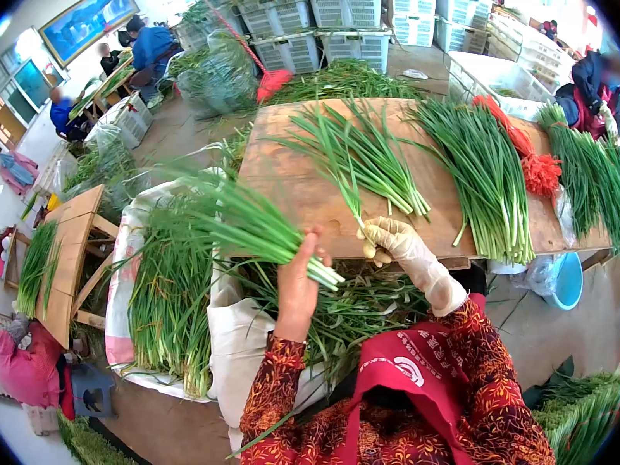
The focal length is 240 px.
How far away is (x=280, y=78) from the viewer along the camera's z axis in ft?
4.57

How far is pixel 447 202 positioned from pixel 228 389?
58.0 centimetres

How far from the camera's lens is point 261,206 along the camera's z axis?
0.33 metres

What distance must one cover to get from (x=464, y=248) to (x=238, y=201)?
393mm

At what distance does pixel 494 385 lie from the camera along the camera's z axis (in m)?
0.20

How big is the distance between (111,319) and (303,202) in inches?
29.12

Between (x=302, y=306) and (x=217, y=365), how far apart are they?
0.26 metres

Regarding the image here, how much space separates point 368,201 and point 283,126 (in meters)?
0.31

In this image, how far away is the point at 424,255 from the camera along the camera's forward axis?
0.940 feet

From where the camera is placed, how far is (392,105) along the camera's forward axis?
0.55 m

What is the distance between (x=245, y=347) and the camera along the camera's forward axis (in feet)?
1.30

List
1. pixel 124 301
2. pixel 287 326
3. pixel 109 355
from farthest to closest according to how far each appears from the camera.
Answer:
1. pixel 124 301
2. pixel 109 355
3. pixel 287 326

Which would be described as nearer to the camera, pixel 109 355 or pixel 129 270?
pixel 109 355

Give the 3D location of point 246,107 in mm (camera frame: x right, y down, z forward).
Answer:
(-421, -840, 1403)

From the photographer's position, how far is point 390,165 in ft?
1.47

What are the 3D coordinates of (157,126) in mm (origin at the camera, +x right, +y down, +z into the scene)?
(-1426, -994, 1738)

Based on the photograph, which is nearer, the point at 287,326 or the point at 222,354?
the point at 287,326

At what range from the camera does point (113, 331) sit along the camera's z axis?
52.7 centimetres

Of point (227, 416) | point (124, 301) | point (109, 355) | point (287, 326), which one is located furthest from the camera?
point (124, 301)

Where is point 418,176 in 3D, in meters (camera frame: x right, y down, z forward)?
(0.226, -0.117, 0.449)

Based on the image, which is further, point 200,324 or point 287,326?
point 200,324

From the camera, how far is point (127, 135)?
1.36 meters

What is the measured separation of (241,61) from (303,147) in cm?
119.0
